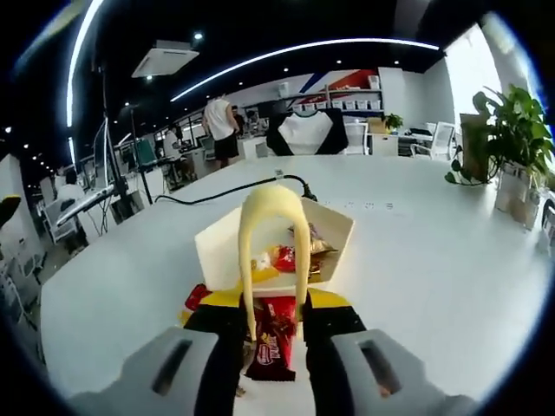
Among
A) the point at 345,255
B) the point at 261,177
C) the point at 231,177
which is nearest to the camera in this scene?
the point at 345,255

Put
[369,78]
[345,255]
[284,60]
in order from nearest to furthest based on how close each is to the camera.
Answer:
[345,255] < [369,78] < [284,60]

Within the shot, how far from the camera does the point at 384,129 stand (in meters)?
2.05

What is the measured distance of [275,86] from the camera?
14.725 ft

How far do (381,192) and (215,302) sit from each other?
1.320 feet

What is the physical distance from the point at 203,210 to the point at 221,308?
1.249 ft

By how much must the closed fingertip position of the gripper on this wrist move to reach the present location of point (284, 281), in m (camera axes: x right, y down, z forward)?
(-0.002, 0.020, 0.046)

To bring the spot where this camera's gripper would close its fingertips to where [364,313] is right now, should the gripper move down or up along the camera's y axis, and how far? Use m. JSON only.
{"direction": "down", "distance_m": 0.044}

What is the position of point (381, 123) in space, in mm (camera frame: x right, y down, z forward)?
(1490, -1169, 2057)

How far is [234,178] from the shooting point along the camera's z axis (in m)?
0.66

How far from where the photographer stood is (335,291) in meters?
0.17

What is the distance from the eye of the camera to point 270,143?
3.384 ft

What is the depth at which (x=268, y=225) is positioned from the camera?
0.993 feet

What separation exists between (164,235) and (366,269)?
36.5 centimetres

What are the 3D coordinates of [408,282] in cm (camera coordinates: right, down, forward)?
(14.5, 8.3, 14.8)

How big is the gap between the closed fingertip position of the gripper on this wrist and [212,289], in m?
0.08

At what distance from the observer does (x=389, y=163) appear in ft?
1.96

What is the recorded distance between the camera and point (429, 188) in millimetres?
344

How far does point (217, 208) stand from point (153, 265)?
0.21 metres

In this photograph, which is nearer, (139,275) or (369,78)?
(139,275)

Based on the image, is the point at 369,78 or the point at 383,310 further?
the point at 369,78

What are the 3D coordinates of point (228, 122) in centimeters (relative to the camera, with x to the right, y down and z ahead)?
(-75.3, -136.0, 266.7)

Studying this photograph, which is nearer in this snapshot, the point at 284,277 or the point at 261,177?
the point at 284,277

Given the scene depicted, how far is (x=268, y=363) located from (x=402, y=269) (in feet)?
0.57

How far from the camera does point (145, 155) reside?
136.6cm

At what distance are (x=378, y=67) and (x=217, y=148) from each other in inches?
171.14

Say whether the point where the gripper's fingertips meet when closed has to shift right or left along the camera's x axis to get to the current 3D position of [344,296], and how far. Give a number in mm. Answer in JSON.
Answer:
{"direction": "right", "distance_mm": 58}
